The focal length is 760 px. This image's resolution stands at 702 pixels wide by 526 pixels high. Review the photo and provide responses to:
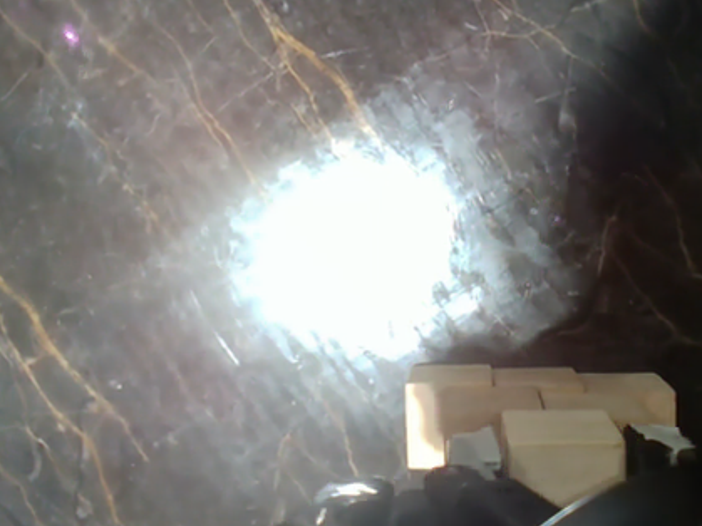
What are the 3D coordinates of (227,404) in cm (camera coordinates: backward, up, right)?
(-29.6, -5.4, -4.7)

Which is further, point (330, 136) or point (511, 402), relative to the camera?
point (330, 136)

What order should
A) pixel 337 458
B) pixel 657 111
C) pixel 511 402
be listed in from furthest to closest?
pixel 337 458, pixel 657 111, pixel 511 402

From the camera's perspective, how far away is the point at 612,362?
27.1 cm

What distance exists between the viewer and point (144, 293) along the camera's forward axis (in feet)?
0.976

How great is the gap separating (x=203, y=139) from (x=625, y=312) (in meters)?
0.168

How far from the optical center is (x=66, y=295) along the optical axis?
303mm

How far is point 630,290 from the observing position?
26.8 centimetres

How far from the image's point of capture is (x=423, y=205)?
278 mm

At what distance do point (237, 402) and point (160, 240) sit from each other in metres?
0.068

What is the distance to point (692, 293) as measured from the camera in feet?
0.866

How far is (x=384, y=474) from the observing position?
0.288m

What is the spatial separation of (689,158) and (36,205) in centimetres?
24.2

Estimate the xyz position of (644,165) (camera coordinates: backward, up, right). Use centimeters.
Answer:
(-26.4, 3.5, 10.5)

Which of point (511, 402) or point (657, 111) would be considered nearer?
point (511, 402)

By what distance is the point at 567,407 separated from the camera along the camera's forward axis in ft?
0.734

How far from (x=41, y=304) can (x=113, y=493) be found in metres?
0.078

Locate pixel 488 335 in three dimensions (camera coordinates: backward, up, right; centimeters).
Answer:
(-27.7, -2.7, 5.1)

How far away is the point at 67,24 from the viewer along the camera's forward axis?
295 millimetres

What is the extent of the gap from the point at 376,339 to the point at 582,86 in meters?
0.119

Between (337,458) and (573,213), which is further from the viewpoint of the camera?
(337,458)

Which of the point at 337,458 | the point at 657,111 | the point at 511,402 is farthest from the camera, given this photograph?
the point at 337,458

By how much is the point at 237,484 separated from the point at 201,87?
151 mm
